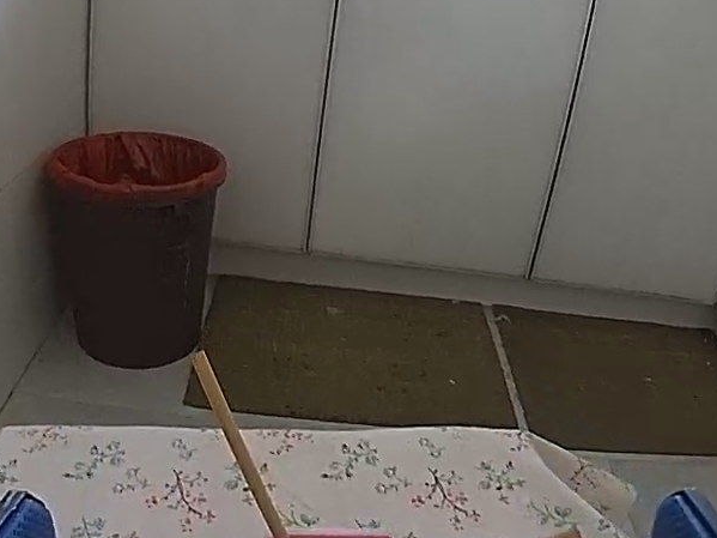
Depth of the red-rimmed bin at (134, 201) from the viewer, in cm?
93.6 cm.
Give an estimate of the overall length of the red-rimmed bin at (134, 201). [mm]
372 mm.
